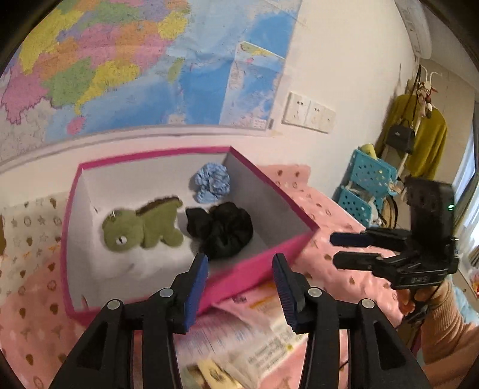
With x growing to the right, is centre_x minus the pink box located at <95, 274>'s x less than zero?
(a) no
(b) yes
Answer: a
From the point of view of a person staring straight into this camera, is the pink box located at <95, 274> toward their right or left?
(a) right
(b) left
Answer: a
